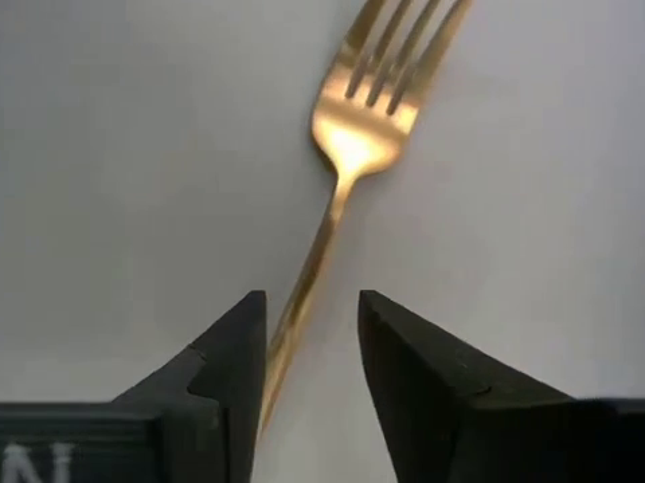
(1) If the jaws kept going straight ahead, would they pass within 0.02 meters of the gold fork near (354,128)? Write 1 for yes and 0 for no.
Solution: 0
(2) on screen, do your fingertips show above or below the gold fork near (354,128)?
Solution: below
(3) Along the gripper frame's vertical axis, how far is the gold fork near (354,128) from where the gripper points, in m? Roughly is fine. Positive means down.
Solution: -0.04
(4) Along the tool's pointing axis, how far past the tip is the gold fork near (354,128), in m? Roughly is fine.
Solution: 0.02
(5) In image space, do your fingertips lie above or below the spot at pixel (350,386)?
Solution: above
